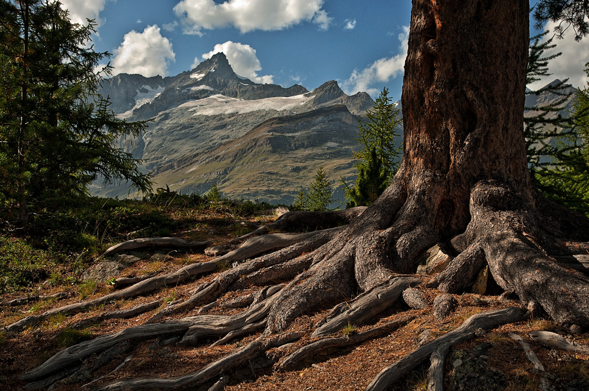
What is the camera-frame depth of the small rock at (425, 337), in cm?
448.8
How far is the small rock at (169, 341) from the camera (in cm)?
578.9
